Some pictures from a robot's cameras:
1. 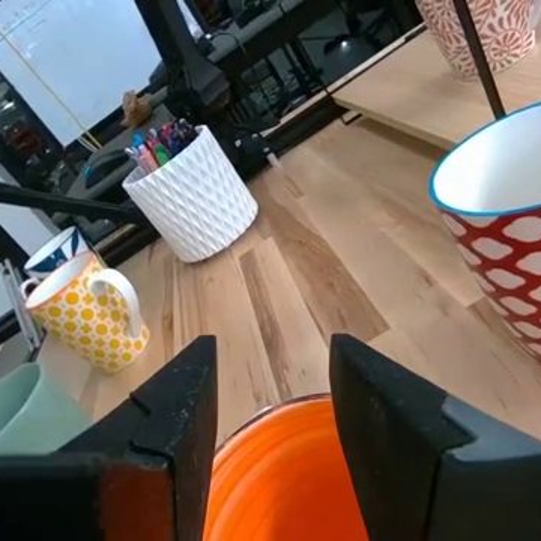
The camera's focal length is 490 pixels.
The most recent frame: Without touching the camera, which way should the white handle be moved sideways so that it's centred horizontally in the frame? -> right
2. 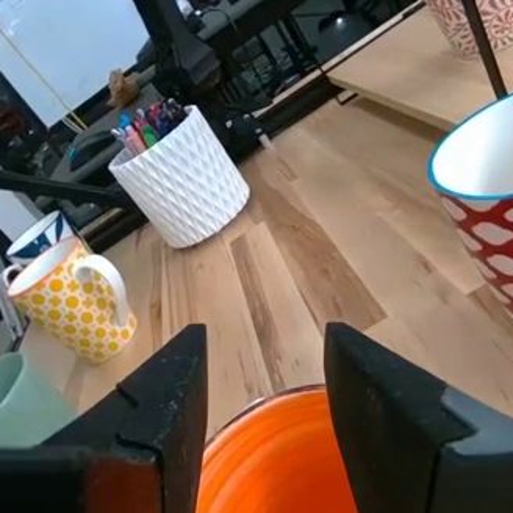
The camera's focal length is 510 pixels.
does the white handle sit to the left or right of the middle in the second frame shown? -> left
